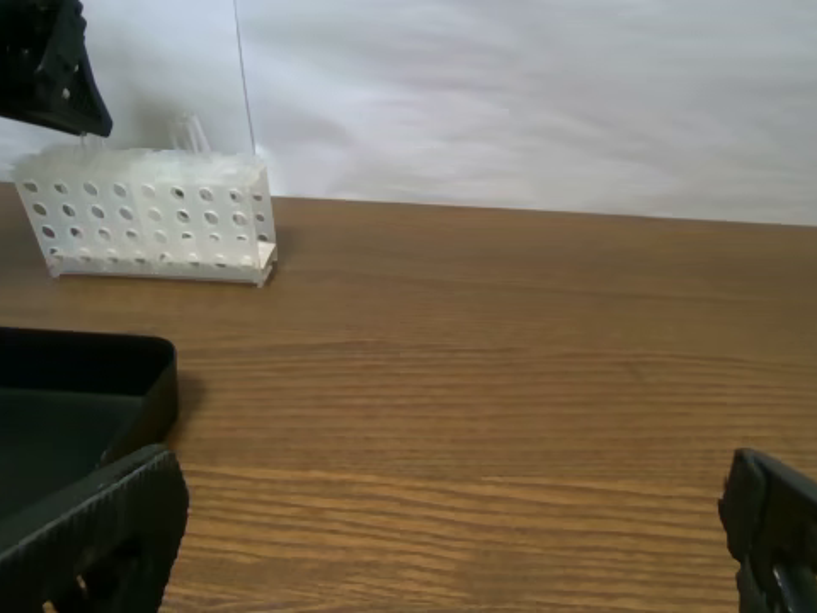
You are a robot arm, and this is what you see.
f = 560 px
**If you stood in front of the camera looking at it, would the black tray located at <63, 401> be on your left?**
No

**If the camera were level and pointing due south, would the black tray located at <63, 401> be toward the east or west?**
East

